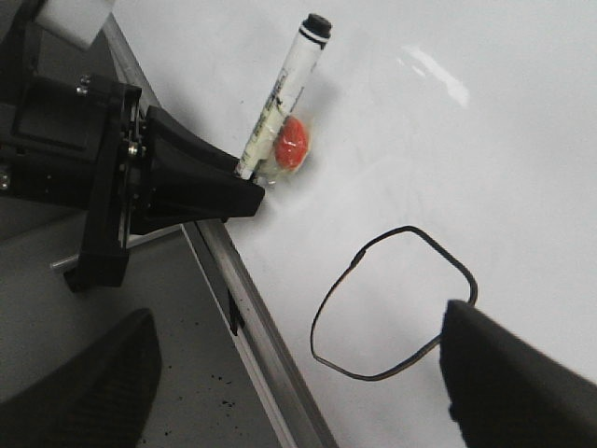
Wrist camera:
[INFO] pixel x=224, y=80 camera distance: 34 cm
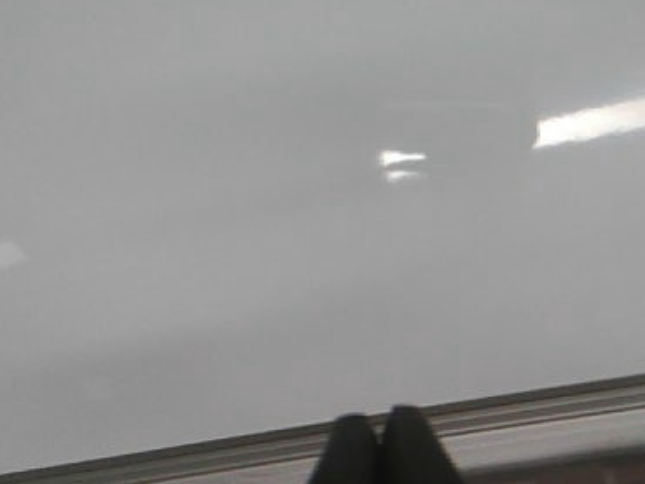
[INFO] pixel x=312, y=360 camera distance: 23 cm
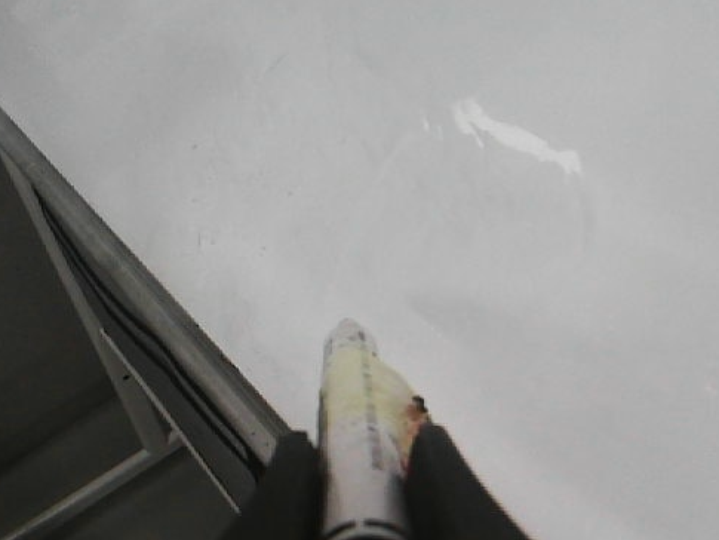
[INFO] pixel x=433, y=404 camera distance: 25 cm
